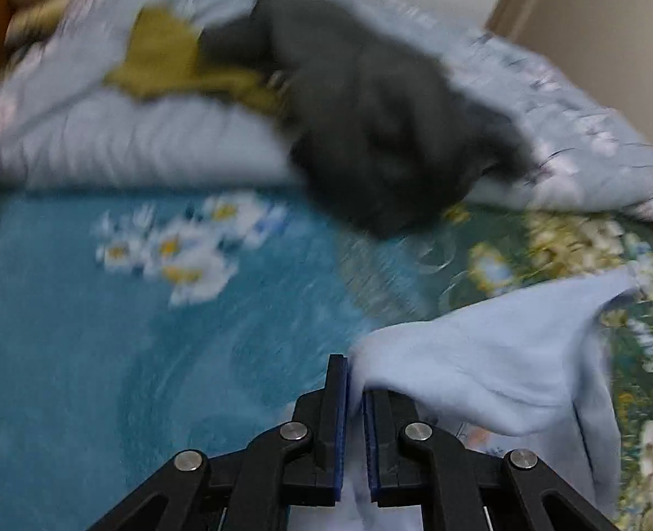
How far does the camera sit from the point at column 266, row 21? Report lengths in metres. Around 0.393 metres.
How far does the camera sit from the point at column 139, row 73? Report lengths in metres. Around 0.422 metres.
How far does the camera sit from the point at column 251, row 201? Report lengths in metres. Around 0.400 metres.
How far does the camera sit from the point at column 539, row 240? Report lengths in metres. Around 0.459 metres.
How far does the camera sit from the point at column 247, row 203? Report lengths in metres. Around 0.398 metres.
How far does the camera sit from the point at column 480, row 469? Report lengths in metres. Around 0.062 metres.
